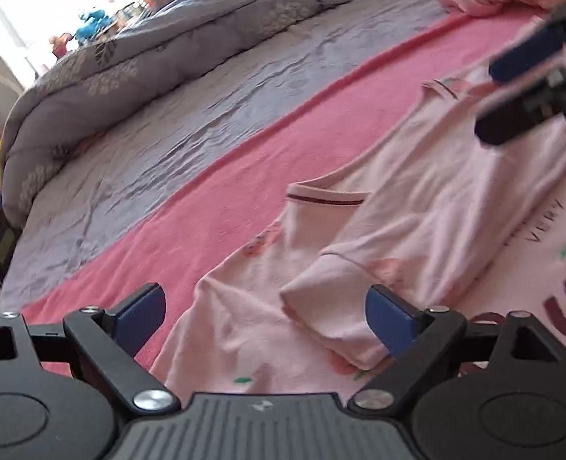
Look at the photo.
Question: Determine the distance from the spot at pixel (524, 105) to the spot at pixel (373, 100).
(a) 277 mm (b) 152 mm
Answer: (a)

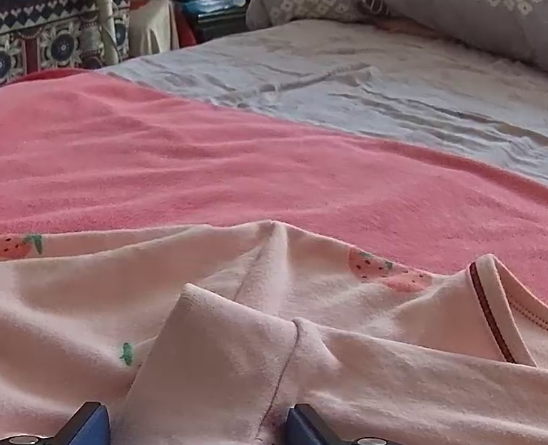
Question: Determine the distance from the spot at pixel (297, 83) to the spot at pixel (300, 57).
(a) 142 mm (b) 79 mm
Answer: (a)

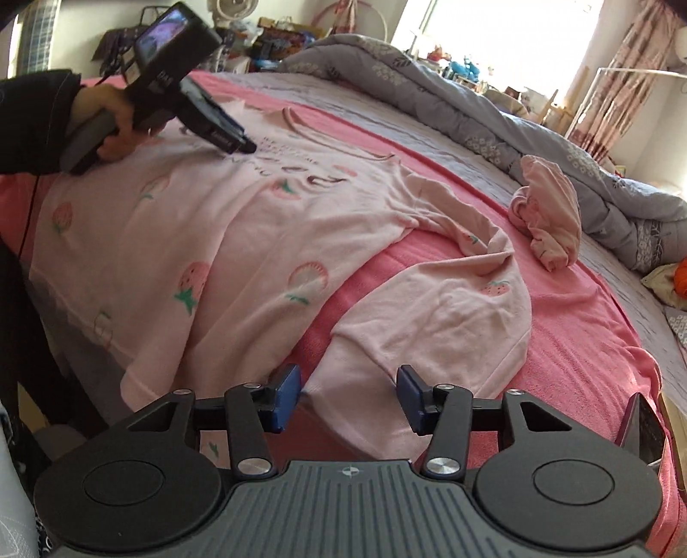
Question: Determine the distance from the spot at pixel (180, 489) to the spot at pixel (197, 125).
(a) 782 mm (b) 270 mm (c) 158 mm (d) 459 mm
Answer: (b)

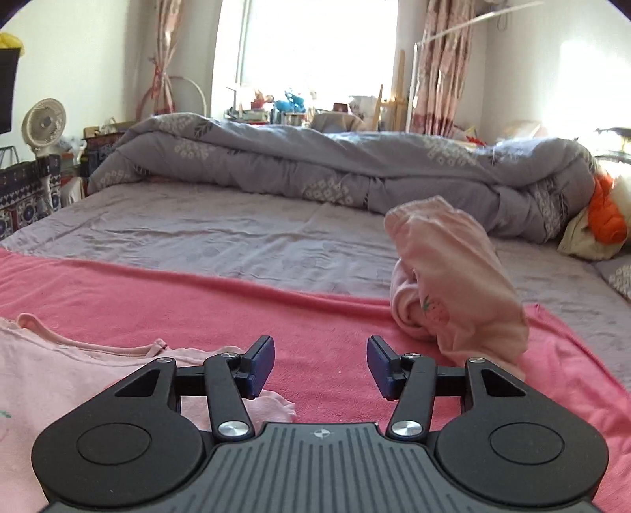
Question: Determine the distance from the spot at pixel (120, 124) to the spot at pixel (336, 302).
(a) 2317 mm (b) 1137 mm (c) 3307 mm (d) 1623 mm
Answer: (a)

